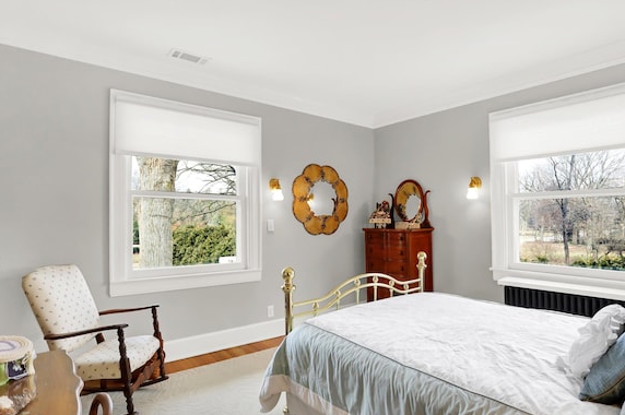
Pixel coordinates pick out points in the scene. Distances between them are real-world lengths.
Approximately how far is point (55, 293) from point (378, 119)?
13.1ft

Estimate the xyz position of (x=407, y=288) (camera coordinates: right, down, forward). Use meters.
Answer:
(0.91, 0.78, 3.63)

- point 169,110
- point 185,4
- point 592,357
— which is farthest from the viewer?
point 169,110

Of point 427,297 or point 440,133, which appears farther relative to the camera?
point 440,133

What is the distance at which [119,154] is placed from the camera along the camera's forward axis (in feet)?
10.9

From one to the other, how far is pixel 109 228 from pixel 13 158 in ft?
2.69

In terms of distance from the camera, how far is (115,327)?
99.2 inches

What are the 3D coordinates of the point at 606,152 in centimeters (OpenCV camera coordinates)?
(258, -48, 323)

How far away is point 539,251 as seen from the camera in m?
3.66

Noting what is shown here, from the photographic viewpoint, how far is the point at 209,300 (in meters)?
3.79

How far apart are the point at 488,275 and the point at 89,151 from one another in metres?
3.91

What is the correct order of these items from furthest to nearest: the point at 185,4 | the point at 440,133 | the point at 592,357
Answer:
1. the point at 440,133
2. the point at 185,4
3. the point at 592,357

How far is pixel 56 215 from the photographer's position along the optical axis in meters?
3.05

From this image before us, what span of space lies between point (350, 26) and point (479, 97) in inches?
75.6

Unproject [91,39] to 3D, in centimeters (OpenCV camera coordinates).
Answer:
(-173, -132, 307)

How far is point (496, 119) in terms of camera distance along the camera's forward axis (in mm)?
3814

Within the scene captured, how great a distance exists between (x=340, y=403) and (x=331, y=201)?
307 cm

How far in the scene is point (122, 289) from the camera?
3313 mm

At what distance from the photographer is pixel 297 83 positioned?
3.97 metres

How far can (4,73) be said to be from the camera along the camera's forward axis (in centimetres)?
288

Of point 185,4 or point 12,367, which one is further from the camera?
point 185,4

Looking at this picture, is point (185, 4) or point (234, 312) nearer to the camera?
point (185, 4)

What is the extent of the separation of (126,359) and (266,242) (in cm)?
189
